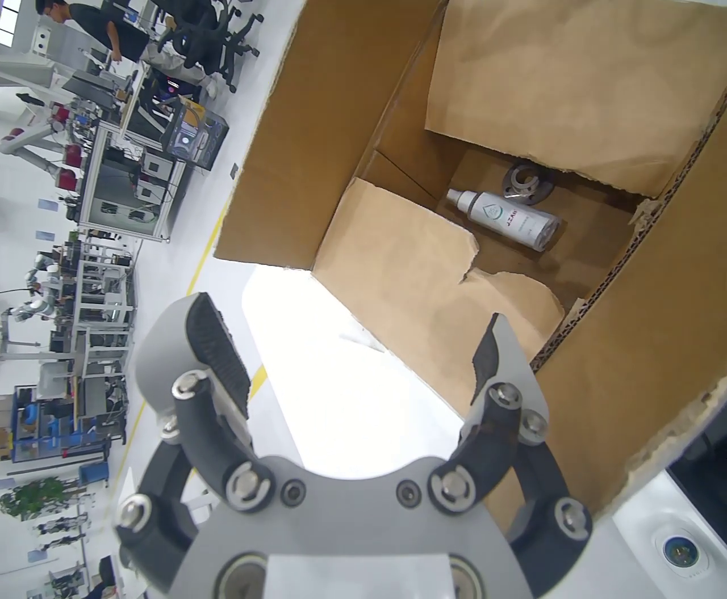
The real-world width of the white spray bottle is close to 3.8 centimetres.
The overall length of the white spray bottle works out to 14.1 centimetres.
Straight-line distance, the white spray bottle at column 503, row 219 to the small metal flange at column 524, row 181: 6.3 centimetres.
